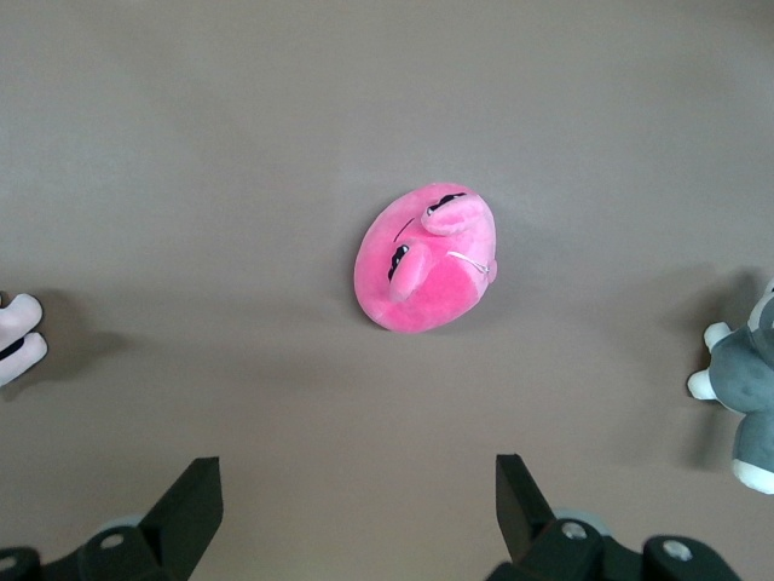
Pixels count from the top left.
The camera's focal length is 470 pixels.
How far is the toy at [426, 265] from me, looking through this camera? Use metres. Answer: The depth is 0.461 meters.
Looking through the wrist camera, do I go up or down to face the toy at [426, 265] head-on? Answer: Up, in the camera frame.
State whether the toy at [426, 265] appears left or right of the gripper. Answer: Looks like right.
